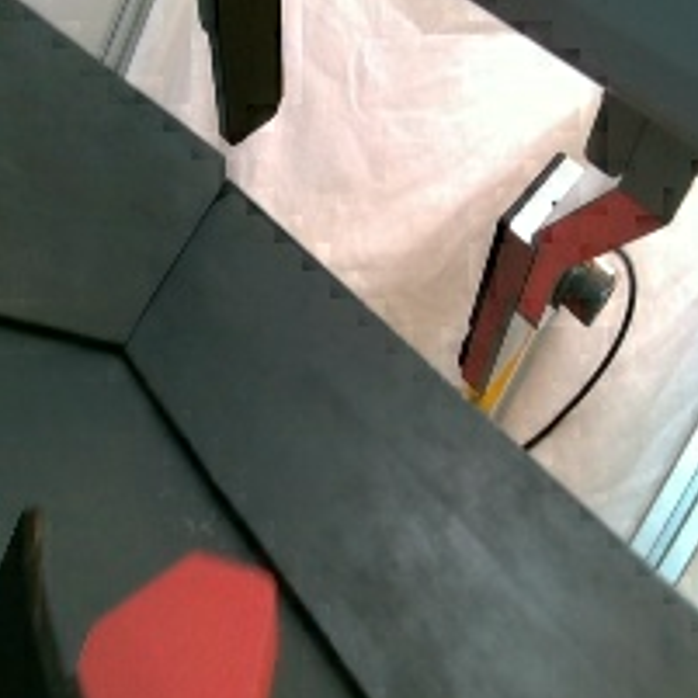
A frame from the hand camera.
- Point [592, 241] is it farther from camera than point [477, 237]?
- No
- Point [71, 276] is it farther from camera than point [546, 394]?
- No
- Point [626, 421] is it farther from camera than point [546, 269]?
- Yes
